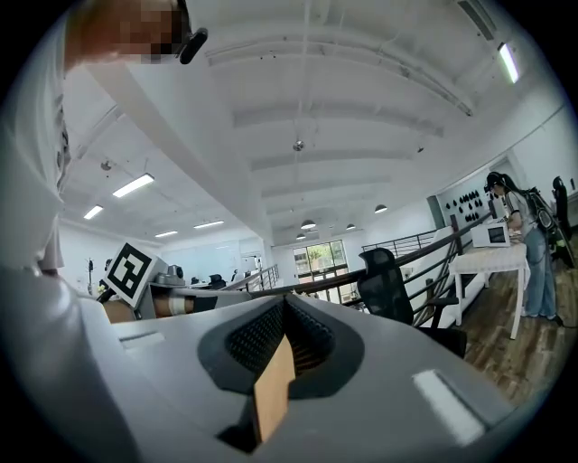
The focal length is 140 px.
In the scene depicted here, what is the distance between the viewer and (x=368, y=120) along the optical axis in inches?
84.38

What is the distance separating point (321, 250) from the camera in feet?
25.54

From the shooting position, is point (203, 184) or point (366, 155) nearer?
point (203, 184)

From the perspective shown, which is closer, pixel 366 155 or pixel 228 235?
pixel 366 155

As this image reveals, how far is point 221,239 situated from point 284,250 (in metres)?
3.64

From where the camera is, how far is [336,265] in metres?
7.59

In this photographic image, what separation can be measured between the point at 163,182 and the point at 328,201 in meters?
6.16

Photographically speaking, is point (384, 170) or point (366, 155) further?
point (384, 170)

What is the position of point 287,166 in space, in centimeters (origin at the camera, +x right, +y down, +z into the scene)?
(0.5, -176.1, 367.4)

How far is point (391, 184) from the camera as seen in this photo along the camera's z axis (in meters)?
5.07

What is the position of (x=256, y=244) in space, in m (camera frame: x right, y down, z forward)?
(-1.368, 0.684, 5.827)

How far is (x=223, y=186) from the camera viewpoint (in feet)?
5.29

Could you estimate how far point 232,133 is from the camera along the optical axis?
83.41 inches

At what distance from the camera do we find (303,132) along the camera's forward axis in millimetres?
2561

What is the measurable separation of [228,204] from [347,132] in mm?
3060

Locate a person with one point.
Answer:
(533, 236)

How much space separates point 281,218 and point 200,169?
5744 mm

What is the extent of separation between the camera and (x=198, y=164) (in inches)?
41.76
